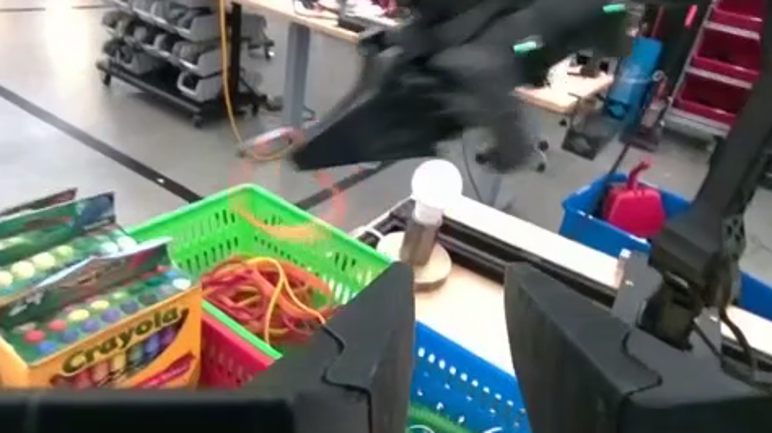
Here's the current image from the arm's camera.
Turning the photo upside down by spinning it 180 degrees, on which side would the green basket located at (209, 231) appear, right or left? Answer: right
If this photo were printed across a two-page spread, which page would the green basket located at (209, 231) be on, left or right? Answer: left
